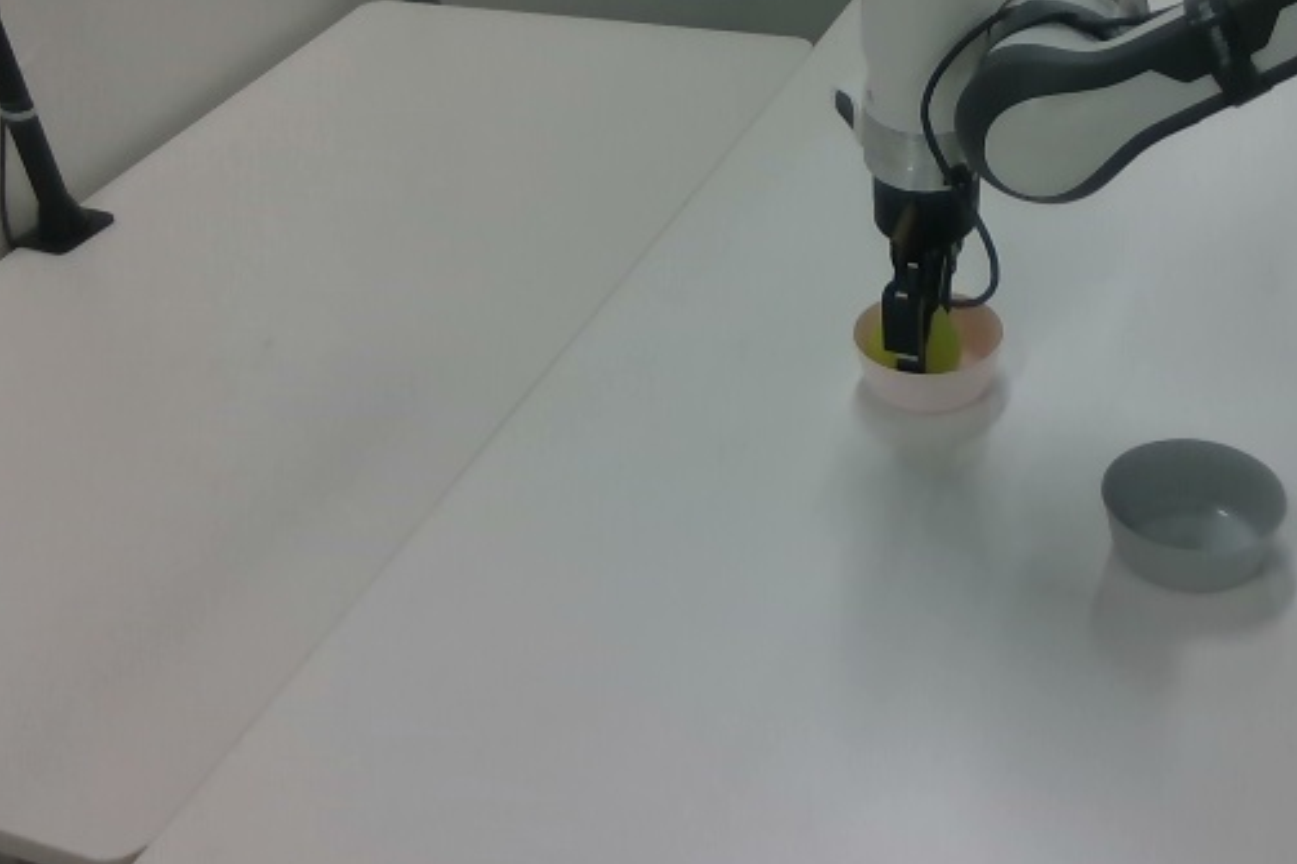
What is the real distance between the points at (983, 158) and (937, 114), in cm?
9.9
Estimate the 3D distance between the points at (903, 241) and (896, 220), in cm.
1.7
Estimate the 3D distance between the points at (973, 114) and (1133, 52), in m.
0.10
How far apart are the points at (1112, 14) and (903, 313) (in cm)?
25.8
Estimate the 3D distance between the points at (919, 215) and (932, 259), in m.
0.05
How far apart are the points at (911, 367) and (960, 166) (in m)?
0.18
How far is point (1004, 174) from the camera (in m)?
0.91
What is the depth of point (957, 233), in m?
1.08
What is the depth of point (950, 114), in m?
1.00
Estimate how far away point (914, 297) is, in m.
1.08
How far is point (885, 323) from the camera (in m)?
1.10
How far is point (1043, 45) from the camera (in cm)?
89.5
